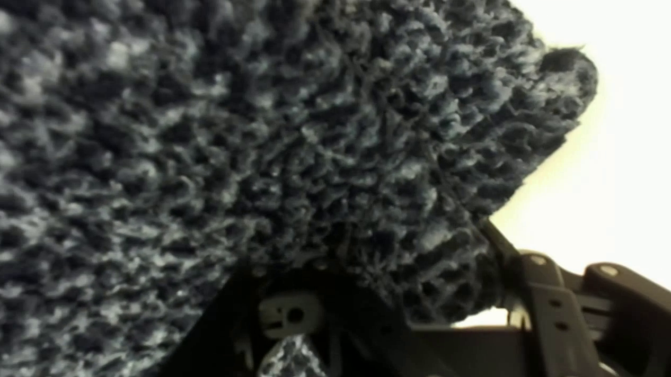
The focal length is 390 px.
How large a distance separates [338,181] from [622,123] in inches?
4.61

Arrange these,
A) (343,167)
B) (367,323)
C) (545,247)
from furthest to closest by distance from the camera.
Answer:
(545,247) > (343,167) > (367,323)

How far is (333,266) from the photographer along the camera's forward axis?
0.395ft

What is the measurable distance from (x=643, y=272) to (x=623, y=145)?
0.06 meters

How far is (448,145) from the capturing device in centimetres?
13.8

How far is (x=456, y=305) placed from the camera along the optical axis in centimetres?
12.5

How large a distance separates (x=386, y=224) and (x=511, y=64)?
2.84 inches

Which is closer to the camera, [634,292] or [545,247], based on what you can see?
[634,292]

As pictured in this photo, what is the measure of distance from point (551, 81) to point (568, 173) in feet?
0.14

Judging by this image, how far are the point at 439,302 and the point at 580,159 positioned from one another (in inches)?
3.37

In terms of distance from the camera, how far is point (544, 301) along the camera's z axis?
0.10 m

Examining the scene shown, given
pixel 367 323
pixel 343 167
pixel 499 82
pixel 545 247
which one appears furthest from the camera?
pixel 545 247

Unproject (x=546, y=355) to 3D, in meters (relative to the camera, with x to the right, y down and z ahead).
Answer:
(0.041, 0.033, 0.076)

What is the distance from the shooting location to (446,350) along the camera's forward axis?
0.09 meters

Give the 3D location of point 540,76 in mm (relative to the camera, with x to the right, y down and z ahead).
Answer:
(71, -39, 135)

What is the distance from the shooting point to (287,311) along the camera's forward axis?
0.368 ft

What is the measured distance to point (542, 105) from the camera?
0.14 meters

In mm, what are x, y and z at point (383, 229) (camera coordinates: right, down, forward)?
(15, 12, 119)

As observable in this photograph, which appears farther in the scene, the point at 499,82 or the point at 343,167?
the point at 499,82

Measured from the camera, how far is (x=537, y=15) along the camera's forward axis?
0.14 meters

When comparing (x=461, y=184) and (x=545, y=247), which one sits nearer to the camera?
(x=461, y=184)

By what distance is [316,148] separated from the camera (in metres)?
0.11

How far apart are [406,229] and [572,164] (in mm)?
85
